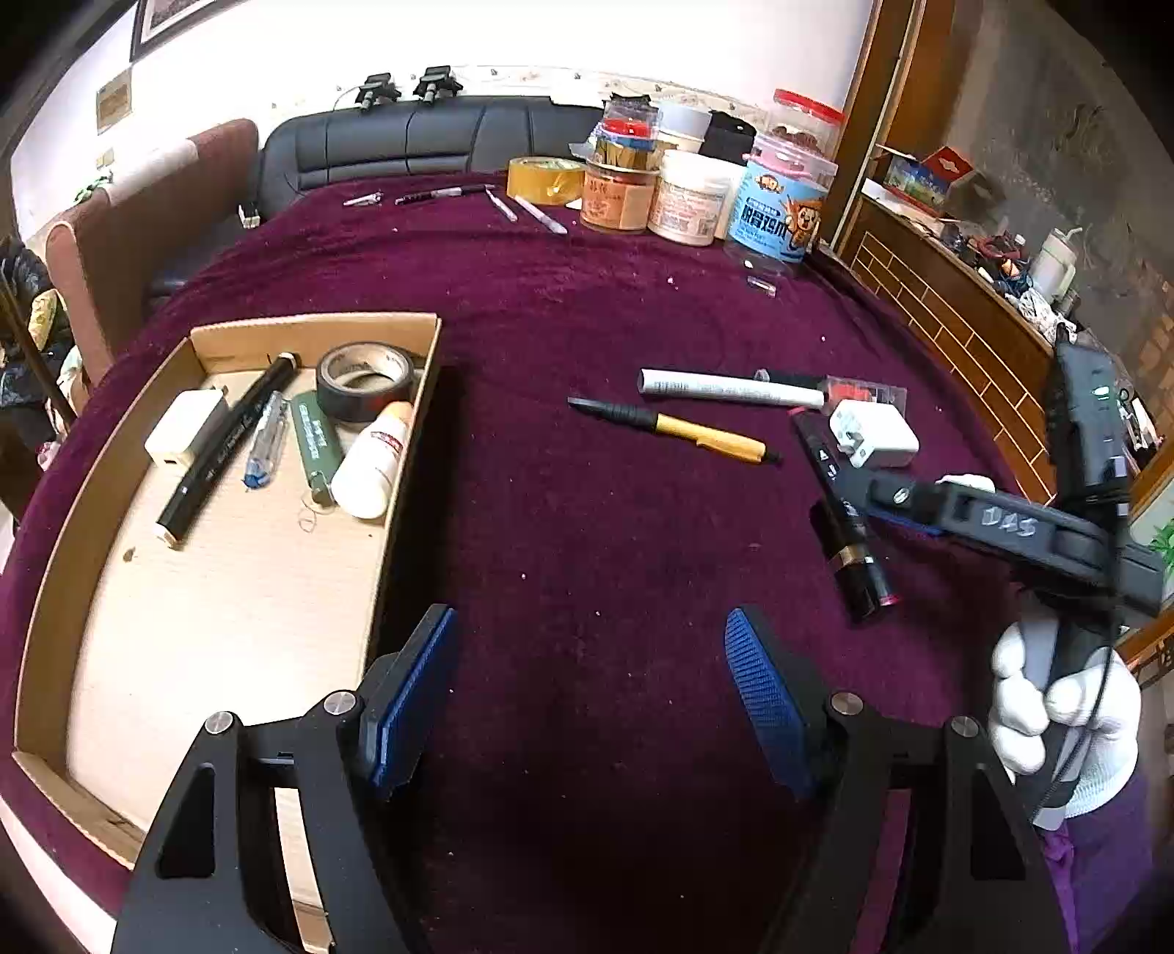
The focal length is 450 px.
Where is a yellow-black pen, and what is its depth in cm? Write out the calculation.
Pixel: (683, 428)
Edges: (573, 397), (778, 459)
Apparent size = √((778 − 573)² + (459 − 397)²) = 214 px
Actual size ≈ 13.0 cm
Depth = focal length × actual size / apparent size = 450 × 13.0 / 214 = 27.3 cm
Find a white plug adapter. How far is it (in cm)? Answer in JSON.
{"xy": [874, 434], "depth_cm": 25.8}
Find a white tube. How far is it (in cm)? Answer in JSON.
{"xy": [731, 387], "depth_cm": 27.6}
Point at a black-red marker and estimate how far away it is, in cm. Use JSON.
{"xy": [872, 566], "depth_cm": 20.0}
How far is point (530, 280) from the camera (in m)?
0.344
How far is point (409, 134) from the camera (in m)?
0.967
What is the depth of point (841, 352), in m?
0.367
